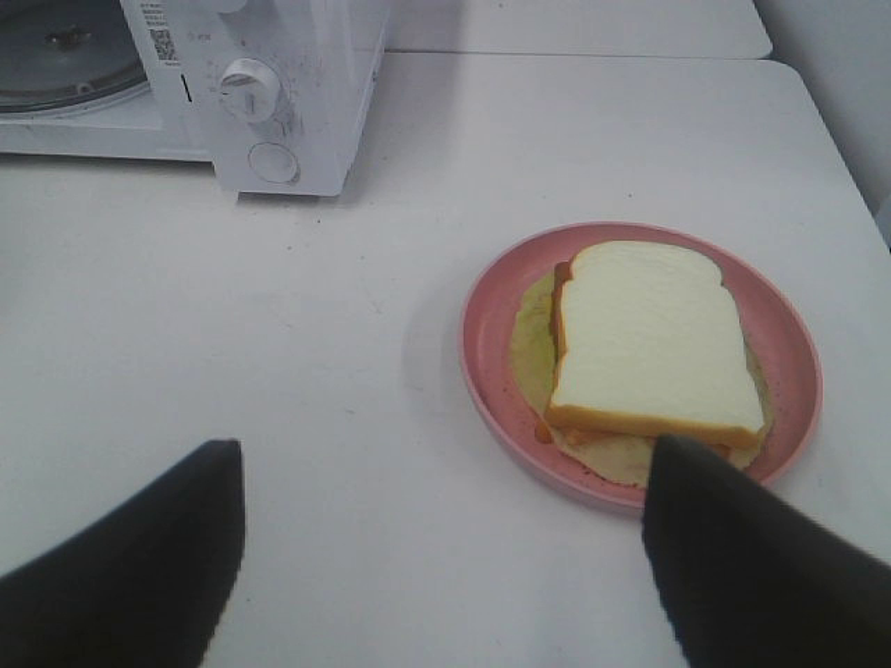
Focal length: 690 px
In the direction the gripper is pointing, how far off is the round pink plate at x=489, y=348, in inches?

Roughly 11.9 inches.

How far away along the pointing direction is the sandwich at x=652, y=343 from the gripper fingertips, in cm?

Roughly 25.8 centimeters.

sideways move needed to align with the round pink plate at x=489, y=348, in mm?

Right 34 millimeters.

